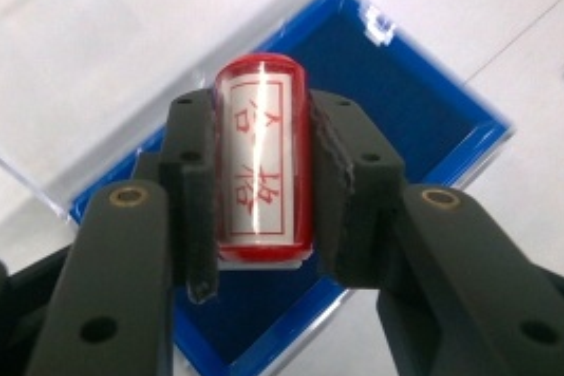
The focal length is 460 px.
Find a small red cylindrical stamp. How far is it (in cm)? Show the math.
Position in the image: (262, 172)
Opposite edges: (260, 53), (265, 260)
Span in the image = sqrt((265 - 260)**2 + (260 - 53)**2) = 207 px
Physical span ~ 4.7 cm
Distance = focal length * physical span / span in the image = 460 * 4.7 / 207 = 10.4 cm
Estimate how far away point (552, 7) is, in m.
0.187
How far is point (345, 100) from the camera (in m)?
0.108
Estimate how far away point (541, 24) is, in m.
0.185
